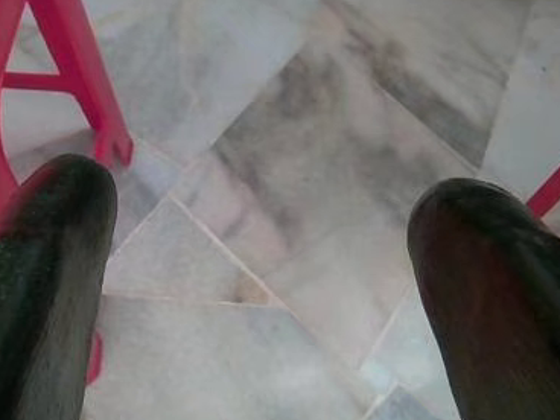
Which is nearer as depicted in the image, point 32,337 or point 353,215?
point 32,337

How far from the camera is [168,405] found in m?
0.674

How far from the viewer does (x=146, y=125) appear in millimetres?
820

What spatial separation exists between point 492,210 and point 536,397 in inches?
1.02

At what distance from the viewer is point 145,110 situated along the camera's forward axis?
82.9 cm

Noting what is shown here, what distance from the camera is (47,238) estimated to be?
71 millimetres

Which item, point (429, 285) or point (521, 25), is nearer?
point (429, 285)

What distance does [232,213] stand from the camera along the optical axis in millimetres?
782

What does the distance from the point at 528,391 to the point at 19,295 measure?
5.7cm

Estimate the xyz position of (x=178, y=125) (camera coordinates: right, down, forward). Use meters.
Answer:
(-0.140, -0.116, 0.827)

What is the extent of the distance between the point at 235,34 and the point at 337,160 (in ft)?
0.824

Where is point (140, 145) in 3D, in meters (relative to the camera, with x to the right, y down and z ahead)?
(-0.187, -0.087, 0.806)

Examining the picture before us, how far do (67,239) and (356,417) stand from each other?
67.3 centimetres

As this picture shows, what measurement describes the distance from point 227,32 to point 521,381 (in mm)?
882

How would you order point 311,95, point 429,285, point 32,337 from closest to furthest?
point 32,337, point 429,285, point 311,95

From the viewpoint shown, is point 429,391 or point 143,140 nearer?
point 429,391

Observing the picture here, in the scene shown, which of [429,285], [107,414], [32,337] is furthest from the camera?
[107,414]

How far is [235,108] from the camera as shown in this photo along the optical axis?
33.41 inches

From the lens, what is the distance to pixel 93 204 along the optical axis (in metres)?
0.090

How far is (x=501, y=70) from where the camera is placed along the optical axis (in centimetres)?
92.8

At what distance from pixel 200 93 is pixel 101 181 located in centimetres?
77.7

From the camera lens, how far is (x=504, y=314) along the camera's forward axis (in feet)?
0.256

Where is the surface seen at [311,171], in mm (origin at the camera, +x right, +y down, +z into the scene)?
(39, -52, 823)
